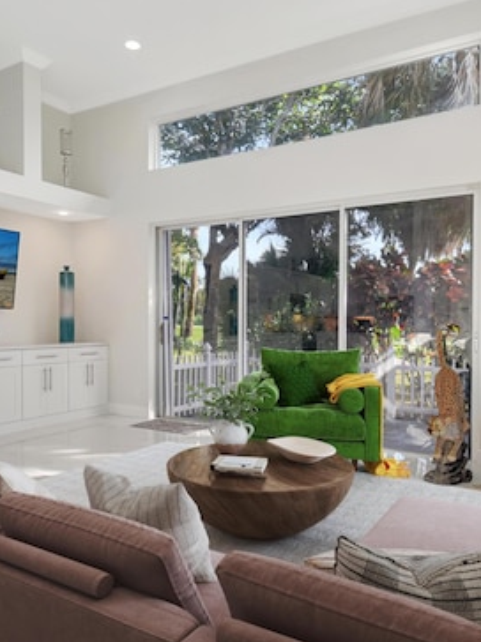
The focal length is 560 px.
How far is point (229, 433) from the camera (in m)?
3.369
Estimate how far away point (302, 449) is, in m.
3.111
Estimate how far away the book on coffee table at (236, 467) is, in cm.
285.4
